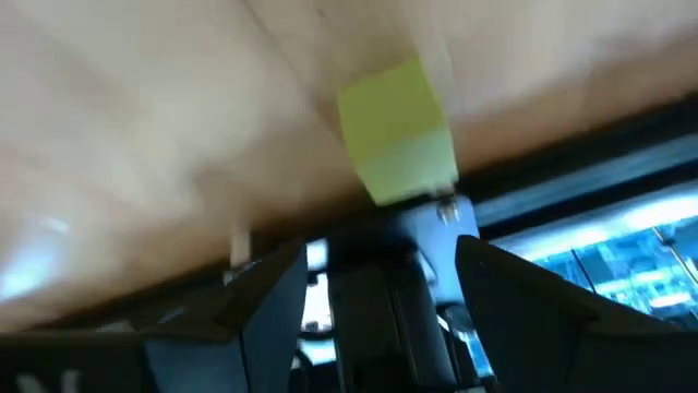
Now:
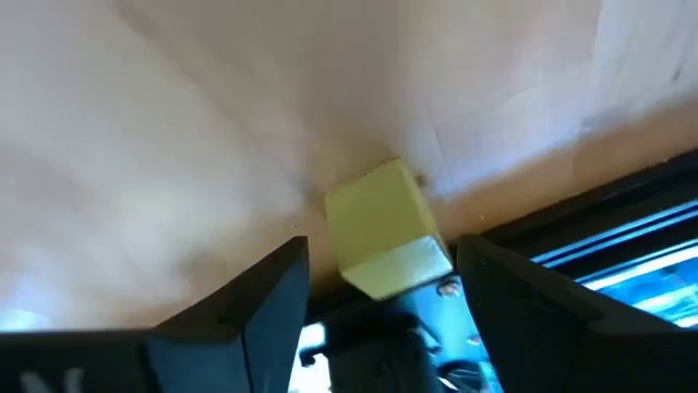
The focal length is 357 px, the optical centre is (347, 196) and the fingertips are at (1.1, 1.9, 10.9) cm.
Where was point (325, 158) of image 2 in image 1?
[337, 63]
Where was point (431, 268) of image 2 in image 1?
[437, 167]
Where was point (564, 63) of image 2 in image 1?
out of view
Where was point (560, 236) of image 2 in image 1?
[563, 173]
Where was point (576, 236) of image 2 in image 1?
[579, 175]
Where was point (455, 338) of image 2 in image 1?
[451, 274]
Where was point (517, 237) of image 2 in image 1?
[523, 170]
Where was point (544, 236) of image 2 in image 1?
[549, 172]
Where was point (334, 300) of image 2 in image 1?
[338, 215]
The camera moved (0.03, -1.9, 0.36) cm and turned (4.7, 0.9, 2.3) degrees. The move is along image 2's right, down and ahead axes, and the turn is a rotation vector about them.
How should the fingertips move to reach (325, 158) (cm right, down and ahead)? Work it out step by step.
In image 1: (337, 63)
Lens distortion: small
Without the rotation = (337, 63) rotated by (-4.7, -0.9, -2.3) degrees = (327, 96)
Parallax in y = 96 − 158 = -62 px
Pixels from centre = 96 − 196 = -100 px
Depth = (focal length × move down − pixels from centre × move ahead) / parallax = (357 × (-1.9) − (-100) × 0.36) / (-62) = (-678.3 − (-36)) / (-62) = -642.3 / (-62) = 10.4 cm
Right of the camera = (x − centre x) × depth / focal length = (325 − 347) × 10.4 / 357 = -0.6 cm
Down from the camera = (y − centre y) × depth / focal length = (158 − 196) × 10.4 / 357 = -1.1 cm
Offset = (right, down, depth) − fingertips = (-0.6, -1.1, 10.4) − (1.1, 1.9, 10.9) = (-1.7, -3.0, -0.5) cm
If I closed now, would that point be between the fingertips? no
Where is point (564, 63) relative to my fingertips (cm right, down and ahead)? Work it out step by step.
In image 1: out of view, so can't triangulate
Estimated depth ≈ 9.6 cm
Right of the camera = (x − centre x) × depth / focal length = (564 − 347) × 9.6 / 357 = 5.8 cm
Down from the camera = (y − centre y) × depth / focal length = (63 − 196) × 9.6 / 357 = -3.6 cm
Offset = (right, down, depth) − fingertips = (5.8, -3.6, 9.6) − (1.1, 1.9, 10.9) = (4.7, -5.5, -1.3) cm
If I closed now, would that point be between the fingertips? no
